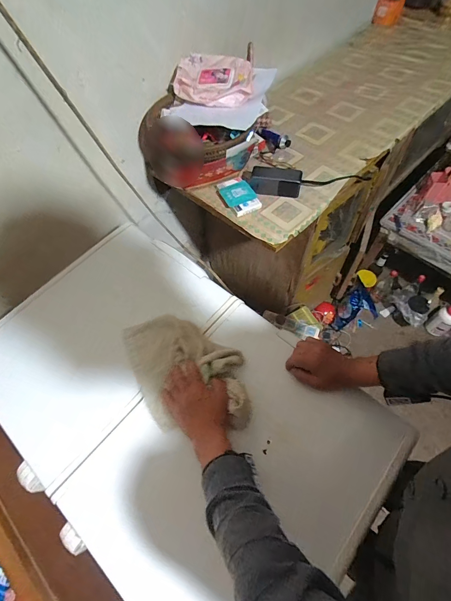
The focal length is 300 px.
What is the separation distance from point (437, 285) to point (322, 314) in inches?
24.06

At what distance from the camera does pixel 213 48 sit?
881mm

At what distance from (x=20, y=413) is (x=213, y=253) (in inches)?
38.34

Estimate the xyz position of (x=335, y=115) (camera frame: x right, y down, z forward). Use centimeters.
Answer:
(36.3, -60.9, 100.6)

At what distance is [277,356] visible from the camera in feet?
2.135

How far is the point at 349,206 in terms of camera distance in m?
1.066

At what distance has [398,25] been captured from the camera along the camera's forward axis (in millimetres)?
1261

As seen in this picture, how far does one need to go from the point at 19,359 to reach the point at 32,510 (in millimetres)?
325

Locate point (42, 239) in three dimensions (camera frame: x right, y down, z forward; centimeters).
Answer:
(-49.5, -16.6, 82.6)

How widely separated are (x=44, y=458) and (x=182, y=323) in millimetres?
359

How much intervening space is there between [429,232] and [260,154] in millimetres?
854

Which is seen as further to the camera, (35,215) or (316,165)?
(316,165)

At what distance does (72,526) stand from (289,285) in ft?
3.060

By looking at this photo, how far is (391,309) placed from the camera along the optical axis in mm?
1612

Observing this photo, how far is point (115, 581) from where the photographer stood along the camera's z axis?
477 mm

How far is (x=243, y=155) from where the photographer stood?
0.773m

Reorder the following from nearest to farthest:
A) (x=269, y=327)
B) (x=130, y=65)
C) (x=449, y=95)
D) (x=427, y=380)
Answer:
(x=427, y=380) < (x=269, y=327) < (x=130, y=65) < (x=449, y=95)

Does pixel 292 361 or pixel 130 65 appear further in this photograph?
pixel 130 65

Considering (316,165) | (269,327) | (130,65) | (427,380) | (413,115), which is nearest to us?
(427,380)

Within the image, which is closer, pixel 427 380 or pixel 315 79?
pixel 427 380

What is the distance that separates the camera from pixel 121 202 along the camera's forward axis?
91.9 cm

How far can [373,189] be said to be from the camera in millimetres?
1002

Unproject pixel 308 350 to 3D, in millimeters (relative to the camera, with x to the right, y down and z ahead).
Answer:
(156, 93, 574)
